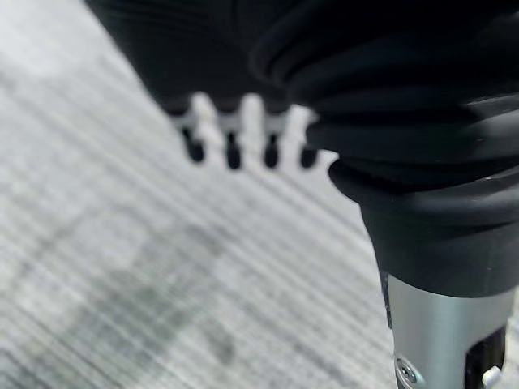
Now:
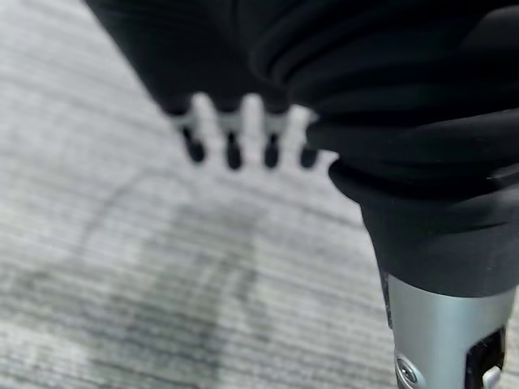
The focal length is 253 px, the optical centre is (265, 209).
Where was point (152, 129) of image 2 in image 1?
[165, 210]
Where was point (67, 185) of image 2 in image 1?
[62, 249]
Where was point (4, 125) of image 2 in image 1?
[29, 169]
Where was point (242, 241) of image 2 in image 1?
[212, 357]
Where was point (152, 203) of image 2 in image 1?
[137, 289]
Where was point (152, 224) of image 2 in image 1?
[128, 314]
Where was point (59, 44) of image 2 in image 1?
[113, 108]
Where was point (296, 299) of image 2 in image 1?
out of view
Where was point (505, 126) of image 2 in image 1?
on the gripper
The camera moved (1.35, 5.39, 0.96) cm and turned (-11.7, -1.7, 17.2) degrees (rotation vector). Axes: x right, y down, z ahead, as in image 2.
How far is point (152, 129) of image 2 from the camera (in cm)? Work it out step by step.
Same point in image 1: (165, 210)
Lens distortion: small
With the camera's turn undone = (165, 210) rotated by (11.7, 1.7, -17.2) degrees = (170, 187)
Disparity in y = 187 - 129 = 58 px
Pixels from centre = 187 - 209 = -22 px
Depth = (focal length * move down - pixels from centre * move ahead) / disparity = (253 * 5.39 - (-22) * 0.96) / 58 = (1363.67 - (-21.12)) / 58 = 1384.79 / 58 = 23.9 cm
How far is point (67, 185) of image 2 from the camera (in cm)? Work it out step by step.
Same point in image 1: (62, 249)
Lens distortion: small
With the camera's turn undone = (62, 249) rotated by (11.7, 1.7, -17.2) degrees = (93, 251)
Disparity in y = 251 - 185 = 66 px
Pixels from centre = 251 - 209 = 42 px
Depth = (focal length * move down - pixels from centre * move ahead) / disparity = (253 * 5.39 - 42 * 0.96) / 66 = (1363.67 - 40.32) / 66 = 1323.35 / 66 = 20.1 cm
